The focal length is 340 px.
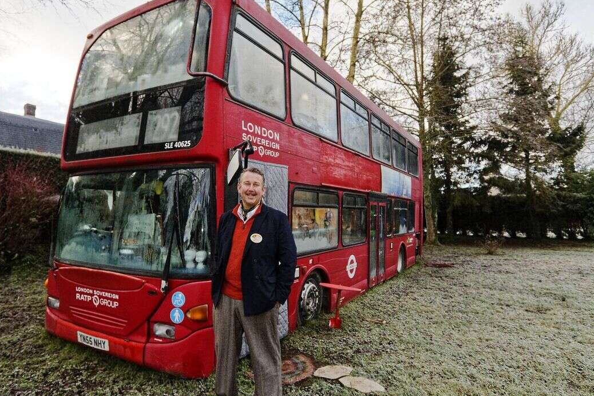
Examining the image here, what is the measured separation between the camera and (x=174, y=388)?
3.07 m

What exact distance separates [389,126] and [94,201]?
694 centimetres

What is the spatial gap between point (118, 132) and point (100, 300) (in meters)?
1.73

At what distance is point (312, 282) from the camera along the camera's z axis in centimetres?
503

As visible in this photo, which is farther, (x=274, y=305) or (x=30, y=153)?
(x=30, y=153)

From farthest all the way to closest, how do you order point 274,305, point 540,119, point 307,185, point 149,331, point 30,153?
point 540,119
point 30,153
point 307,185
point 149,331
point 274,305

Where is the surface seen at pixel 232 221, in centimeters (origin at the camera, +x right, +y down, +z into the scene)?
(-52, 19, 264)

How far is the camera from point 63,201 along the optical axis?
3764 mm

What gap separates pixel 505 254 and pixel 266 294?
1547 centimetres

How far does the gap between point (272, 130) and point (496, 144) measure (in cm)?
1963

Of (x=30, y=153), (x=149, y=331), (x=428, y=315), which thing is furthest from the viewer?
(x=30, y=153)

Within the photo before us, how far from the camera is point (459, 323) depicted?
5.33m

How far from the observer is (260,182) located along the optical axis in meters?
2.61

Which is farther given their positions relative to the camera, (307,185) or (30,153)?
(30,153)

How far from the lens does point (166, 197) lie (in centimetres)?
314

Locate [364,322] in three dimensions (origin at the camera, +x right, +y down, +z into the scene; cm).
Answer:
(106, 198, 528)

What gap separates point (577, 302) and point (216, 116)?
301 inches

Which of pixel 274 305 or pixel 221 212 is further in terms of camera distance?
pixel 221 212

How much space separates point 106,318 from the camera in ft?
10.5

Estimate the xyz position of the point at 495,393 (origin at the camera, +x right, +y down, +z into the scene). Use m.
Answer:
(1.89, 1.88, 3.20)

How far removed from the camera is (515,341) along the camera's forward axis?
4539 mm

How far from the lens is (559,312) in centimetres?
595

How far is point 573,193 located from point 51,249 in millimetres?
23585
